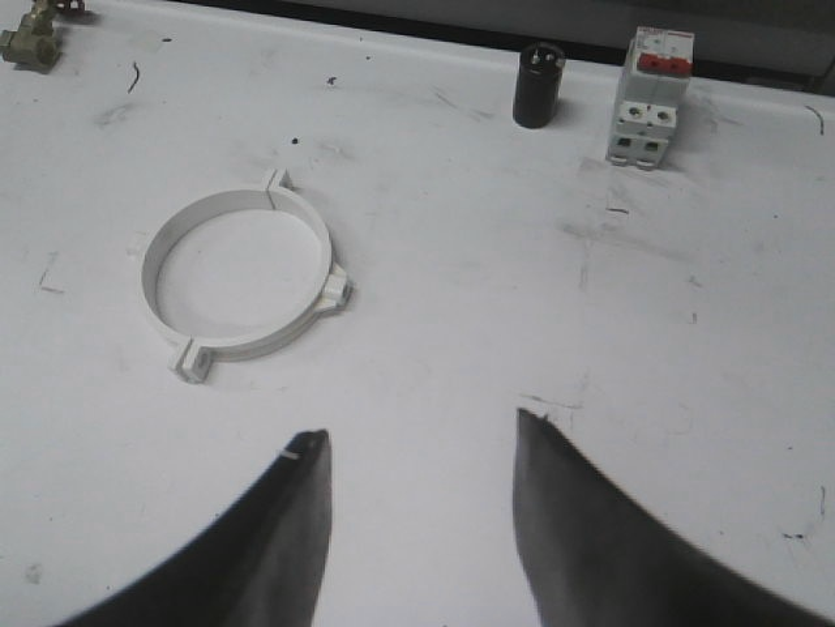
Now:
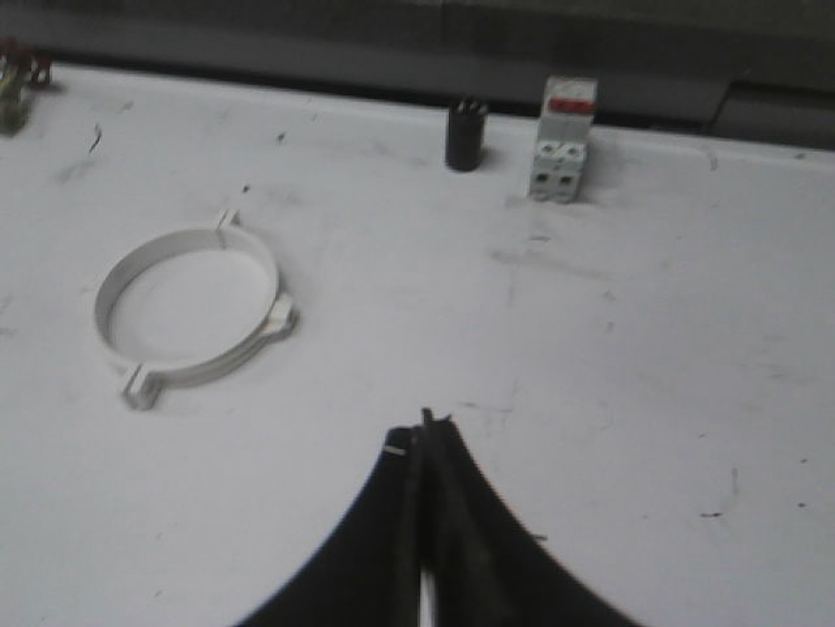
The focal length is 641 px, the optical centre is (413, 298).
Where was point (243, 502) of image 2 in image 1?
hidden
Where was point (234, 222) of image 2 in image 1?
[283, 183]
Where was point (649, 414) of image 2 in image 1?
[731, 420]
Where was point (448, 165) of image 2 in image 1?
[516, 120]
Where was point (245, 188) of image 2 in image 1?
[294, 141]
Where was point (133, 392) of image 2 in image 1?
[186, 368]
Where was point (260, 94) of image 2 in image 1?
[310, 29]
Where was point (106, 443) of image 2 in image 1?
[157, 421]
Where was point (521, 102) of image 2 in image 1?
[601, 46]
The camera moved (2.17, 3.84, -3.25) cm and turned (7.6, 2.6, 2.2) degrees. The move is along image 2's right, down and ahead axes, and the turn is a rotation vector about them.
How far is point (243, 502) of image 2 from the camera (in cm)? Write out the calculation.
Match in image 1: hidden, so can't triangulate
Depth ≈ 35.8 cm
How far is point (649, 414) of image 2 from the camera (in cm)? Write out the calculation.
Match in image 1: (731, 420)
Lens distortion: small
Without the rotation = (731, 420) rotated by (-7.6, -2.6, -2.2) degrees = (711, 495)
Parallax in y = 495 − 414 = 81 px
Pixels from centre = 495 − 298 = 197 px
Depth = (focal length × move down − pixels from centre × move ahead) / parallax = (641 × 3.84 − 197 × (-3.25)) / 81 = (2461.44 − (-640.25)) / 81 = 3101.69 / 81 = 38.3 cm
